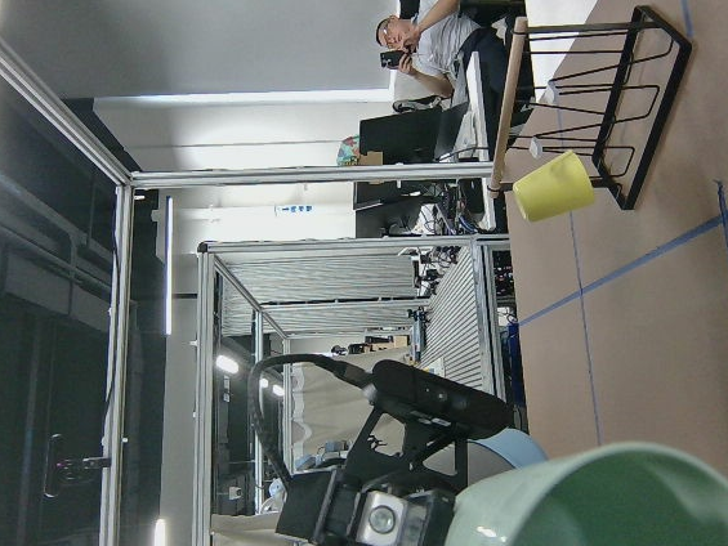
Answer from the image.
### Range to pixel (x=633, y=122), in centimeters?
Approximately 78.3 centimeters.

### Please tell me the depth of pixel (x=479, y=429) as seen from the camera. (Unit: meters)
Approximately 0.346 meters.

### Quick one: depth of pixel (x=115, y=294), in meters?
Approximately 1.309 meters.

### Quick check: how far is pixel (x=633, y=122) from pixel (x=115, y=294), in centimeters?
Approximately 107.0 centimeters.

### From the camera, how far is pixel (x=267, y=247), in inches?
Approximately 89.2 inches.

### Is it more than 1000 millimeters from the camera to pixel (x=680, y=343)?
No.

